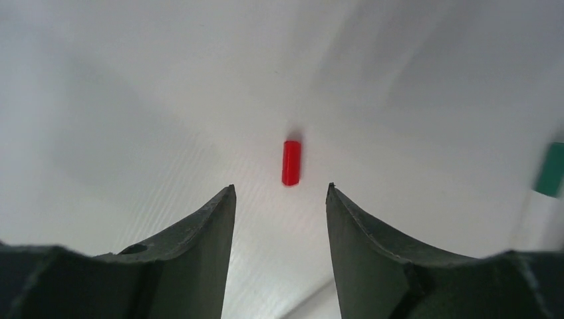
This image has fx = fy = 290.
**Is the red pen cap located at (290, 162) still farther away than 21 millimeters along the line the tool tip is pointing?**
Yes

